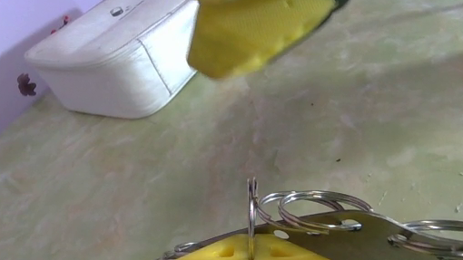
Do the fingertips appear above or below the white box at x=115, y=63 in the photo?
Below.
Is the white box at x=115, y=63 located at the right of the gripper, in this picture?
no
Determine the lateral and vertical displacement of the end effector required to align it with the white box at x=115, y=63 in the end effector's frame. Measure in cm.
Left: 15.7 centimetres / down: 6.8 centimetres.
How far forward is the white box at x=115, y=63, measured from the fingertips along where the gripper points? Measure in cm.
Approx. 31.2 centimetres.
